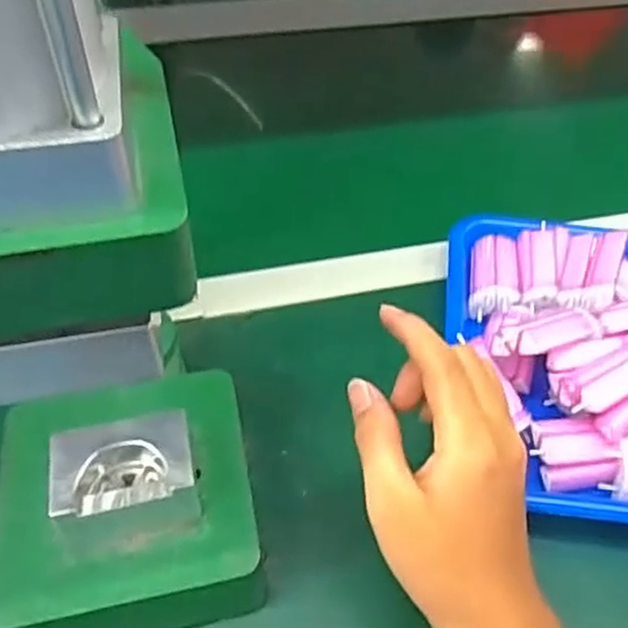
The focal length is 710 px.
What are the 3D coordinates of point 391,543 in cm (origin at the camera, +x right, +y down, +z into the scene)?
(3.5, 10.2, 32.1)

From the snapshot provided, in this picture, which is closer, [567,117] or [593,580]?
[593,580]

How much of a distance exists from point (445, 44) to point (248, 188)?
174.2 centimetres

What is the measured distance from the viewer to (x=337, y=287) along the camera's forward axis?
1.825ft

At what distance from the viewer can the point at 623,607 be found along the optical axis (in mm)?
484

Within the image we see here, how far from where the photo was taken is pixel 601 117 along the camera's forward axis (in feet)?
2.94

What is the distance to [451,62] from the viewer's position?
7.212 ft

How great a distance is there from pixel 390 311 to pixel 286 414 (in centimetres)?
15.2

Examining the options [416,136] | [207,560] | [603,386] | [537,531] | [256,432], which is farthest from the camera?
[416,136]

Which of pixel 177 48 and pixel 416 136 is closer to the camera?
pixel 416 136

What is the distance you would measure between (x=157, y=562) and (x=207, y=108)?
1.21 metres

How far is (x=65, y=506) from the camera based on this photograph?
341 millimetres

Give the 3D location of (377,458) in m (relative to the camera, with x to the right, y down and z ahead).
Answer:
(0.030, 0.067, 0.331)

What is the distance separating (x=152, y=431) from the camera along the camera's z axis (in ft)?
1.21

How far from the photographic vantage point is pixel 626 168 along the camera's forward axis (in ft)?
2.99

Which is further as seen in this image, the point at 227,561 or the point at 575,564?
the point at 575,564

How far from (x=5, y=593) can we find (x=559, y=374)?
32.2 cm

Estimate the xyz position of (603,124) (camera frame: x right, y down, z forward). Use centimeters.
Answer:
(38.0, -24.8, 90.0)

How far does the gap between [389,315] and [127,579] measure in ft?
0.59

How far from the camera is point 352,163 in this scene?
2.306ft

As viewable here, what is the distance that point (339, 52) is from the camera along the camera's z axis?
1.99 meters

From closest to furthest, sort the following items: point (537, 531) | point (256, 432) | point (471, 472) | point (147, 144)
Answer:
1. point (147, 144)
2. point (471, 472)
3. point (256, 432)
4. point (537, 531)

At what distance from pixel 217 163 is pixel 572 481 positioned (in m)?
0.39
